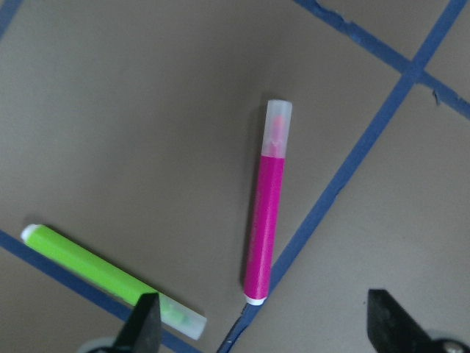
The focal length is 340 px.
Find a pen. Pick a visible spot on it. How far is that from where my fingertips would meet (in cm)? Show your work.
Where the fingertips would meet: at (261, 299), depth: about 16.0 cm
Pen: at (257, 276), depth: about 21.9 cm
Forward = object depth - fingertip depth = 21.9 - 16.0 = 5.9 cm
Right of the fingertips: about 0.2 cm
Down from the fingertips: about 0.6 cm
Distance = sqrt(forward^2 + right^2 + down^2) = sqrt(5.9^2 + 0.2^2 + 0.6^2) = 5.9 cm
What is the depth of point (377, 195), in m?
0.226
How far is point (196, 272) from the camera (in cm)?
23.2
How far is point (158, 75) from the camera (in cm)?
21.9
